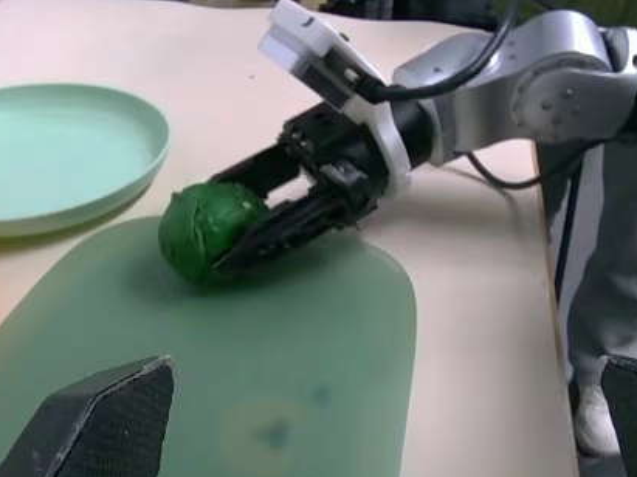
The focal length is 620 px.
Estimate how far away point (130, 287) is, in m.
0.34
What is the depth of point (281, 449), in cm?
26.4
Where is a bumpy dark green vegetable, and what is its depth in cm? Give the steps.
Position in the image: (210, 214)
Endpoints: (177, 272), (230, 184)
Size in pixels = sqrt((230 - 177)^2 + (272 - 184)^2) = 103 px
True size: about 5.5 cm
Depth = focal length * true size / size in pixels = 620 * 5.5 / 103 = 33.1 cm
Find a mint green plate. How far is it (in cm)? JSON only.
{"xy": [33, 158], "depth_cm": 43.6}
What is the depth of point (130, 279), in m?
0.34
